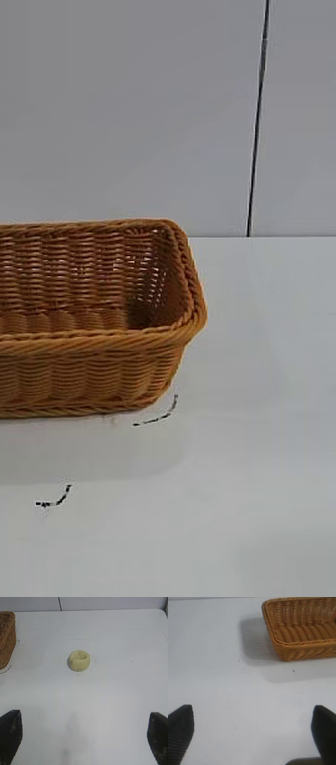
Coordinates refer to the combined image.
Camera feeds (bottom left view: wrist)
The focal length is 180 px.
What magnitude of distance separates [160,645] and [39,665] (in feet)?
1.218

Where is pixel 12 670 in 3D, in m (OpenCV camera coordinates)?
(-0.202, -0.031, 0.508)

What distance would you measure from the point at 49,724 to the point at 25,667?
20.6 centimetres

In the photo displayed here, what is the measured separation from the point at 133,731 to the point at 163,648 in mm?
300

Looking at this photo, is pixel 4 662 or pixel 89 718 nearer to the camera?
pixel 89 718

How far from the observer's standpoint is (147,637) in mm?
584

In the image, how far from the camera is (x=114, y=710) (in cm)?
40.4

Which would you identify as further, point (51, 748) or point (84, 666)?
point (84, 666)

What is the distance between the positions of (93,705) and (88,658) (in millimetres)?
134

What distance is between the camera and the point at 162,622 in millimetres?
642

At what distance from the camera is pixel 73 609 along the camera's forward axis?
2.302ft

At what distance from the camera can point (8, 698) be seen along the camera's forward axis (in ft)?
1.442

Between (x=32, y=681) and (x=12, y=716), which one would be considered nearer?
(x=12, y=716)

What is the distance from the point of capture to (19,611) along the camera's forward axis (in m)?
0.717

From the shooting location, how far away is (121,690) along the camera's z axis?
442 mm

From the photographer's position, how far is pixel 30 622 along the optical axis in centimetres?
68.1

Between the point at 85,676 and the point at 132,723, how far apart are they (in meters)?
0.171

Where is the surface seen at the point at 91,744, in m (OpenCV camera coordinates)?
(0.014, 0.123, 0.353)

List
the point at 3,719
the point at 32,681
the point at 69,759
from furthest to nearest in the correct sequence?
the point at 32,681
the point at 69,759
the point at 3,719

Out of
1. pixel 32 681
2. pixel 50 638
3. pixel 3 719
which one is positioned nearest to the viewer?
pixel 3 719

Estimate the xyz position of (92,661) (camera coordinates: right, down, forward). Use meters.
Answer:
(0.024, -0.056, 0.517)

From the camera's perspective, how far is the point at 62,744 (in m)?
0.356

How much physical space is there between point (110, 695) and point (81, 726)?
0.344 feet
